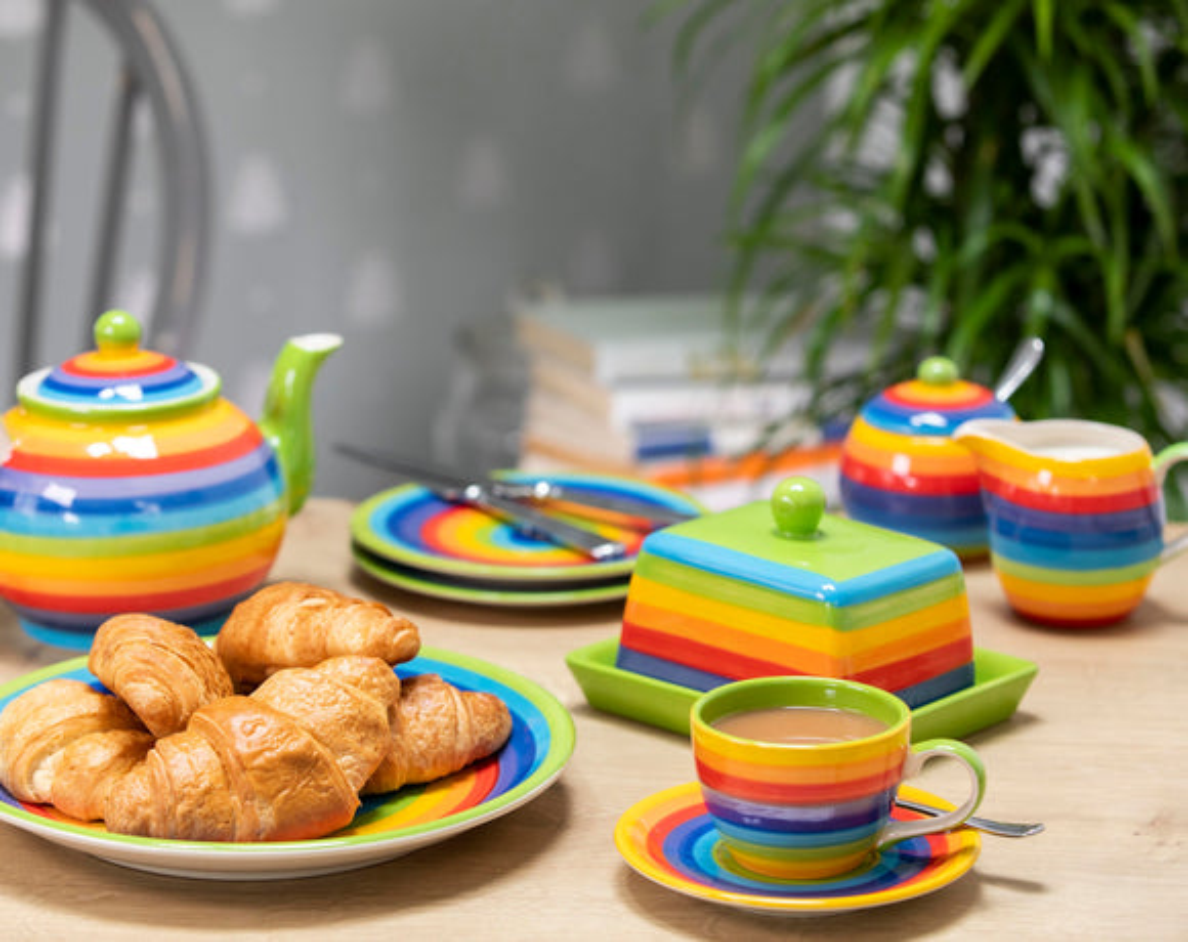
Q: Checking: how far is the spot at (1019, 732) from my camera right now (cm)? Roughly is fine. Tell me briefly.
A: It's roughly 128cm from the lens.
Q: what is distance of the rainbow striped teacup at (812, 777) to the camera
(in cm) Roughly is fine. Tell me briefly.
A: The camera is 105cm from the rainbow striped teacup at (812, 777).
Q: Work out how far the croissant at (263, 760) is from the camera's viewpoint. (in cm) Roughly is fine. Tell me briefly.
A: Looks like 108cm.
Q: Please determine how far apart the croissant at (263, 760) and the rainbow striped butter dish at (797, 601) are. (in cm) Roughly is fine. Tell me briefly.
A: That's roughly 27cm.
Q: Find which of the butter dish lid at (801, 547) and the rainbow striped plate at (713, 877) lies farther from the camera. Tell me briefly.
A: I'd go with the butter dish lid.
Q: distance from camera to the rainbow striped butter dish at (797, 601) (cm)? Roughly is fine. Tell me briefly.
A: Looks like 123cm.
